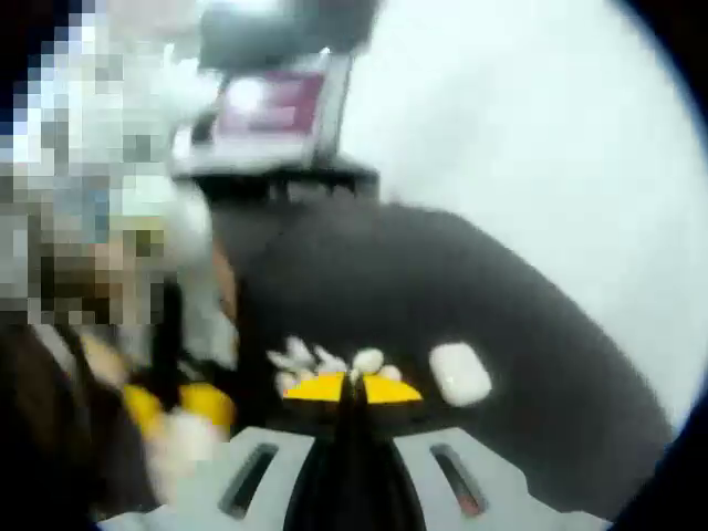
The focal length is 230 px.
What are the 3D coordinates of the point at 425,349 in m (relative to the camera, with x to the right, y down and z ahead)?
(0.069, 0.080, 0.209)

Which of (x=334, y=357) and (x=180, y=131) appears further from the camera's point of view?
(x=180, y=131)

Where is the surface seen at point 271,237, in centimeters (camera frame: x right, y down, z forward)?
(-13.7, -4.9, 37.4)

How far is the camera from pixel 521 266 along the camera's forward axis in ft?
1.383

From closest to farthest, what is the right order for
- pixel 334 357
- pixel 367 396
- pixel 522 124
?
pixel 367 396, pixel 334 357, pixel 522 124

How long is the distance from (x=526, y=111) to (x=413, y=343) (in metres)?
0.621

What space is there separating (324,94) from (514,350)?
26.90 inches

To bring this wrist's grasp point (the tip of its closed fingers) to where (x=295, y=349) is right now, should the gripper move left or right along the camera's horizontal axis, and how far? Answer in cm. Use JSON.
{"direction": "left", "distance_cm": 6.0}

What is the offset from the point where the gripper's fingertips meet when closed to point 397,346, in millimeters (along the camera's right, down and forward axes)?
(30, 20, 82)

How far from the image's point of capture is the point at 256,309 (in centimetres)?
22.8

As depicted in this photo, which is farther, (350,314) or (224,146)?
(224,146)

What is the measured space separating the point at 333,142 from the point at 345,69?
737 mm

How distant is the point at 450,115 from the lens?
0.647 metres

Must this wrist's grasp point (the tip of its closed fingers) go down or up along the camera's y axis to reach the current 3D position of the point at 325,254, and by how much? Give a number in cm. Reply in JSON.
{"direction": "up", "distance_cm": 7.3}

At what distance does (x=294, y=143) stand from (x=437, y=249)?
45.5cm

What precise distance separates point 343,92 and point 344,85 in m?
0.069

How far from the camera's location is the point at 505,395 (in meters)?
0.158

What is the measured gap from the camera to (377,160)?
47.89 inches

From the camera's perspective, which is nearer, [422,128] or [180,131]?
[422,128]

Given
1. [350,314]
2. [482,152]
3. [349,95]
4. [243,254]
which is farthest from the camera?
[349,95]

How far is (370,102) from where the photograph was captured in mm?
1223

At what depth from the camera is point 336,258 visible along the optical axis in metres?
0.341

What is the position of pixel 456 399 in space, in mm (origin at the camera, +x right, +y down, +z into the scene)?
(82, 107, 153)

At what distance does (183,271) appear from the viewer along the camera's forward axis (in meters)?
0.133

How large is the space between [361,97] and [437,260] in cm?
151.1

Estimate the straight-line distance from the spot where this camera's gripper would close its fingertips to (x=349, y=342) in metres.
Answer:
0.084

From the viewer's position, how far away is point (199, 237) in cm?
13.2
